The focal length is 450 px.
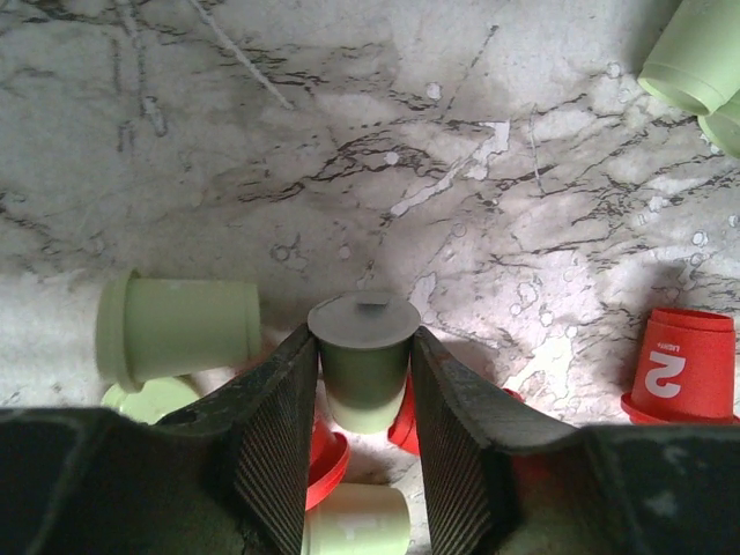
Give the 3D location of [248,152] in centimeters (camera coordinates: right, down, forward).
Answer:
(-3.7, -3.9, 13.9)

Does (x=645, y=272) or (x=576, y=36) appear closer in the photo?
(x=576, y=36)

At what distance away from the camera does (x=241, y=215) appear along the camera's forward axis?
145mm

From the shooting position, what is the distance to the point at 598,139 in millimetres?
149

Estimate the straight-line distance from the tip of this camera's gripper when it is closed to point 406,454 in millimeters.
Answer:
61

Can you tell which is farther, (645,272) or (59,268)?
(645,272)

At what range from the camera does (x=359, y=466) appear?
0.577 ft

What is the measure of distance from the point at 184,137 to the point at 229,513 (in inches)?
4.44

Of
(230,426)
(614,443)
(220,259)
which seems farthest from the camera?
(220,259)

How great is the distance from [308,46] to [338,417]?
116mm

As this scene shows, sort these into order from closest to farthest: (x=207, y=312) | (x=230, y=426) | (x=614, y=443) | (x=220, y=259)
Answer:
(x=614, y=443)
(x=230, y=426)
(x=207, y=312)
(x=220, y=259)

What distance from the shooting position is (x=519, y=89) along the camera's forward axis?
0.142 m

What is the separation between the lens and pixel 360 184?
0.146 m

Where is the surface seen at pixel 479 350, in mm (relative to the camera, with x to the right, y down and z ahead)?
(40, 26, 167)

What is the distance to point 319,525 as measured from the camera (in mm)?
145

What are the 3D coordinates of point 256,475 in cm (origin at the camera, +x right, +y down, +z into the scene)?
(-1.6, 2.8, 6.4)

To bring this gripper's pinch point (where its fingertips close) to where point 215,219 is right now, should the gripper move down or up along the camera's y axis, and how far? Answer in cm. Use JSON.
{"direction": "up", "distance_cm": 3.7}

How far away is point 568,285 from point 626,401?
0.163 ft

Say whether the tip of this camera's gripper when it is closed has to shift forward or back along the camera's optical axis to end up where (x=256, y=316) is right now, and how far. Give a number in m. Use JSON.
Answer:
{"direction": "back", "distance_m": 0.018}

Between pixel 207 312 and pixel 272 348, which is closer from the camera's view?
pixel 207 312

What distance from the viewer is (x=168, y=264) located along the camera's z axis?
14.6 cm

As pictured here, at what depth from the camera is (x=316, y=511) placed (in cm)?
14.6

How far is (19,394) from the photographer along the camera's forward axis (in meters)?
0.154

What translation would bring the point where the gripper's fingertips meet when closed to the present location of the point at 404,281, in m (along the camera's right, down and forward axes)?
(0.018, -0.017, 0.007)

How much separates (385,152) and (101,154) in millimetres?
86

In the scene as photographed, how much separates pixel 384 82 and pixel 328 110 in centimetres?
1.9
